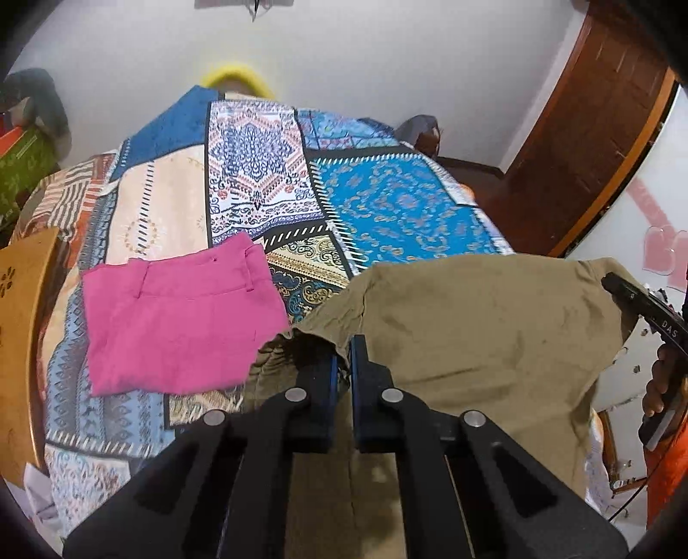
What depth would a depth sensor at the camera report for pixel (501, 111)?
1395 millimeters
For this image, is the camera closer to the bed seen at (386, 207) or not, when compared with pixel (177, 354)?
nope
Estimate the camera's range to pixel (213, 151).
350 millimeters
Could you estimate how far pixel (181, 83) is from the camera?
740 millimeters
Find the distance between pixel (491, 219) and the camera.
1497 millimeters
